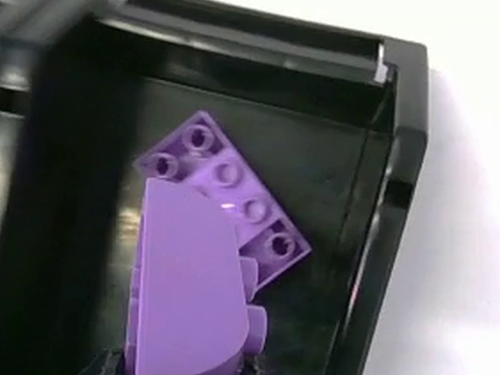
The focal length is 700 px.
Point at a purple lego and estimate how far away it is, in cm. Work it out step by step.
Position in the image: (200, 159)
Endpoints: (168, 135), (280, 275)
Size in pixels = sqrt((280 - 168)^2 + (275 - 135)^2) = 179 px
Actual size ≈ 6.4 cm
Depth = focal length * actual size / size in pixels = 700 * 6.4 / 179 = 25.0 cm
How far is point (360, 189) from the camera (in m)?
0.260
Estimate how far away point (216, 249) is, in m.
0.140
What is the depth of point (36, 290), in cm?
24.3
